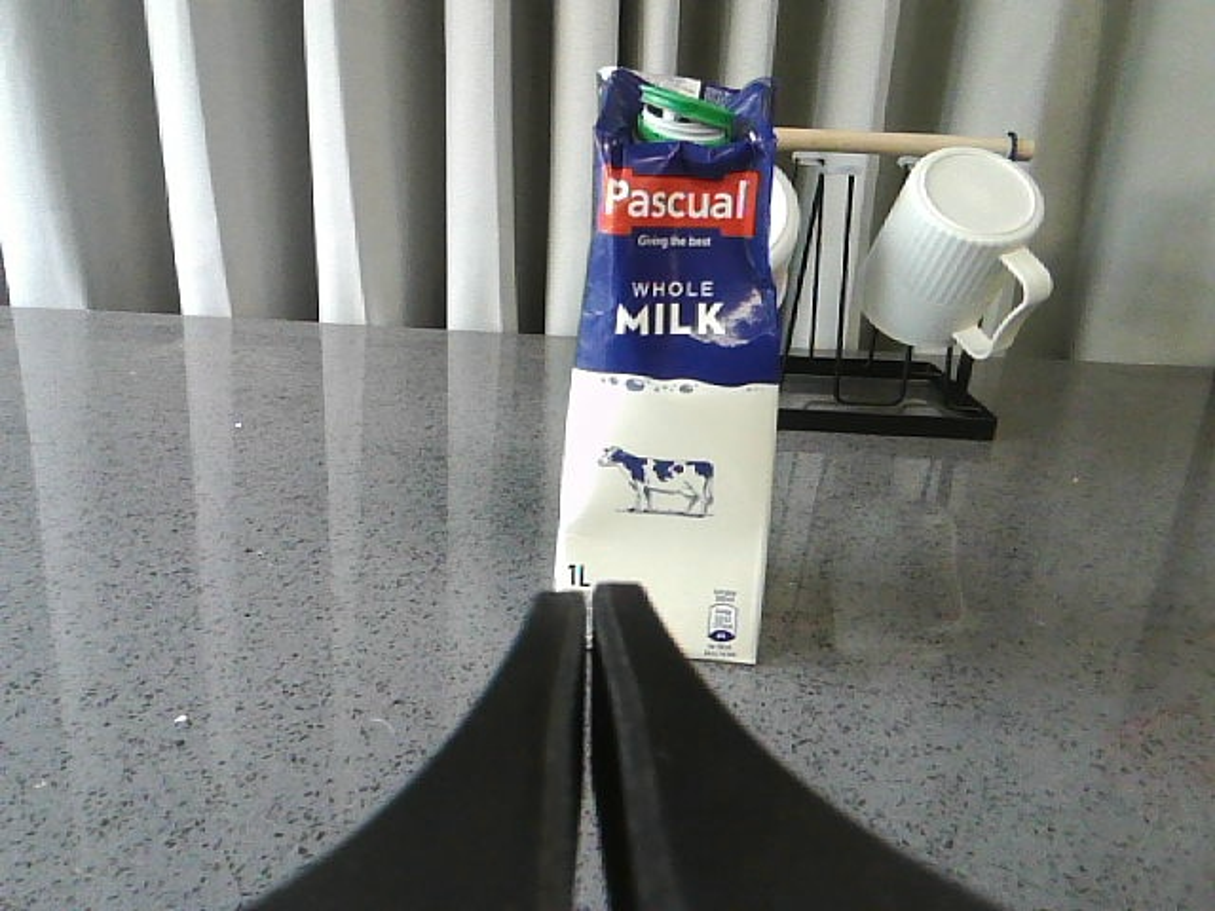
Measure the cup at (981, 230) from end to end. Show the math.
Actual span ≈ 11.3 cm
Endpoints: (921, 345), (1016, 165)
Span in the image = sqrt((1016 - 921)^2 + (345 - 165)^2) = 204 px
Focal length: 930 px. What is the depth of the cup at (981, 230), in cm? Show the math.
Depth = focal length * actual span / span in the image = 930 * 11.3 / 204 = 51.5 cm
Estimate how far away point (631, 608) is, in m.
0.105
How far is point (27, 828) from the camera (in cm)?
25.2
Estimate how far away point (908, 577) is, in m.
0.402
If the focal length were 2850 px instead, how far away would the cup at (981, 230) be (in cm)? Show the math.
Depth = focal length * actual span / span in the image = 2850 * 11.3 / 204 = 157.9 cm
